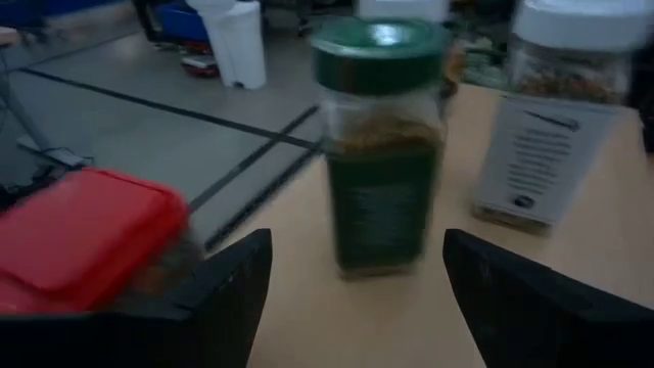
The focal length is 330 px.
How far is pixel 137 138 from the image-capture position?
222.1 cm

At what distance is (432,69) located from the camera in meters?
0.102

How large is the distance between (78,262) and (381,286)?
4.75 inches

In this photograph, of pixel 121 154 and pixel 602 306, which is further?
pixel 121 154

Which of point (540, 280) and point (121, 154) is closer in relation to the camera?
point (540, 280)

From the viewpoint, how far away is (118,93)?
2.857 m

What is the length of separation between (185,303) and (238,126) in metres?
2.306

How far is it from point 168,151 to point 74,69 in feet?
7.731

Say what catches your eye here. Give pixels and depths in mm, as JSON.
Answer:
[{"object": "green jar", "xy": [380, 143], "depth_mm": 113}]

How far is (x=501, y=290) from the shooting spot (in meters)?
0.077

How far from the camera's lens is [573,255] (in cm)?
16.3

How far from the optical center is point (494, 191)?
0.566ft

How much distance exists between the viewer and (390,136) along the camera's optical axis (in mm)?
112

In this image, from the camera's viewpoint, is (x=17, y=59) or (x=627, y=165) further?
(x=17, y=59)

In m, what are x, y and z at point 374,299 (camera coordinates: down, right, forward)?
(0.052, 0.021, 0.153)

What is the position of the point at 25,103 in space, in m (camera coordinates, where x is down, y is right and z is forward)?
(-0.706, -2.573, 2.771)

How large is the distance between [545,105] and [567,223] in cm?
8.0

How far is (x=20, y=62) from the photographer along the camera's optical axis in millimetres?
3434
